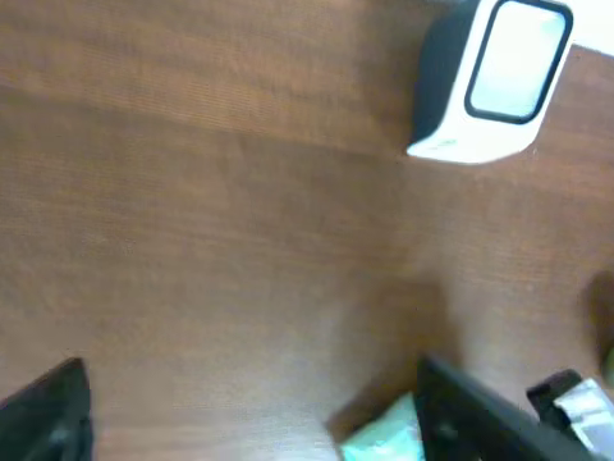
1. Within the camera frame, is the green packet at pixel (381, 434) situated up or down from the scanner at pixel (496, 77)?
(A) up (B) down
(B) down
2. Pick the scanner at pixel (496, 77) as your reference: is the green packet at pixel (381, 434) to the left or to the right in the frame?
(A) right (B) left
(B) left
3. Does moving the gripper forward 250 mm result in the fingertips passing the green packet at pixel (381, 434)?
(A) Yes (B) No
(A) Yes
